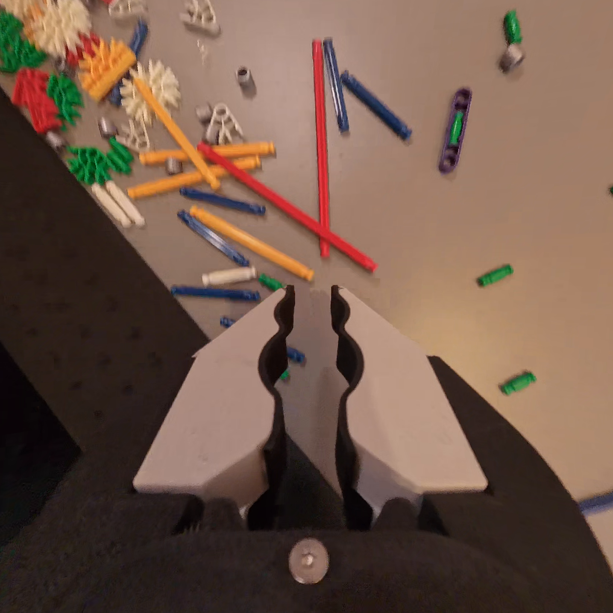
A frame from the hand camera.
Please report the distance between the lens and the crossed red rods near (322, 223). In meters, please. -> Approximately 0.203 meters
Please report the distance between the lens and the surface at (16, 127). In meters, please. -> Approximately 0.228 meters
Please report the distance between the lens and the yellow rod near (253, 243). In meters, please. -> Approximately 0.208 meters
Please report the distance between the lens and the surface at (517, 355). In meters, please. -> Approximately 0.188 meters
Please report the distance between the lens and the surface at (199, 307). In meters, please. -> Approximately 0.216 meters
Please report the distance between the lens and the surface at (169, 144). In meters, please. -> Approximately 0.227 meters
Estimate the real-world distance between the crossed red rods near (322, 223) and the surface at (127, 237). In meters, please. -> Approximately 0.127 meters
Can you tell how far the surface at (603, 455) is from the camera? In meters, please. -> Approximately 0.177 meters
